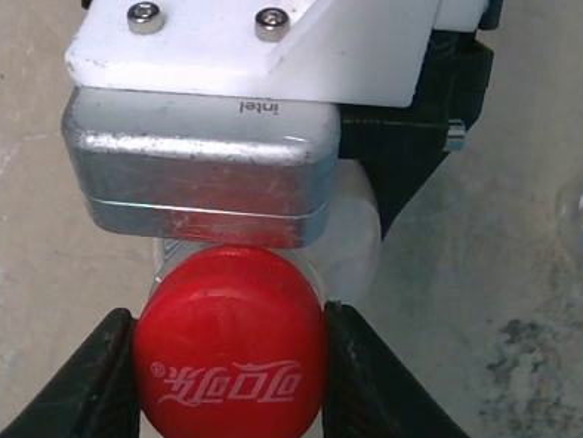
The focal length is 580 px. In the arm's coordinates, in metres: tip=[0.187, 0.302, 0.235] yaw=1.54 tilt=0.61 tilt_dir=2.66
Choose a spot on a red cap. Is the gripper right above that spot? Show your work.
Red cap: at (231, 341)
Where the gripper would land: (232, 336)
Gap right in the image ≈ -0.003 m
Gap up in the image ≈ 0.003 m
Image right, in the arm's axes = (cos(yaw), sin(yaw)) = (cos(1.54), sin(1.54)) = (0.031, 1.000)
Image up, in the arm's axes = (-sin(yaw), cos(yaw)) = (-1.000, 0.031)
Move = gap right × image right + gap up × image up = -0.003 × (0.031, 1.000) + 0.003 × (-1.000, 0.031) = (-0.003, -0.003) m
Target = tip + move = (0.187, 0.302) + (-0.003, -0.003) = (0.184, 0.299) m
Length of the move = √((-0.003)² + (-0.003)²) = 0.004 m
Lined up (within 0.02 m)? 0.004 < 0.02, so yes
